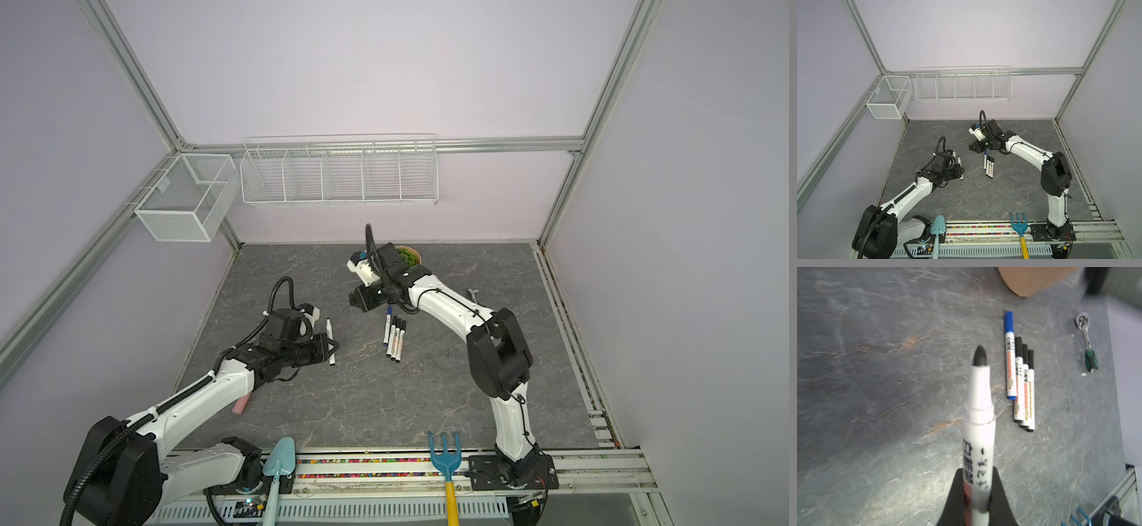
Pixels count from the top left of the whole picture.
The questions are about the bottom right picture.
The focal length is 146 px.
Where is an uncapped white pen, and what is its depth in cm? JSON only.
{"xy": [979, 405], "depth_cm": 5.2}
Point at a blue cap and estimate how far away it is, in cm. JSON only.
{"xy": [1008, 320], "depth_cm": 24.3}
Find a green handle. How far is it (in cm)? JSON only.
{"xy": [1086, 340], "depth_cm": 38.6}
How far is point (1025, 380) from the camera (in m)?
0.249
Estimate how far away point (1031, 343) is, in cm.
28.4
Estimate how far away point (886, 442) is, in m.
0.150
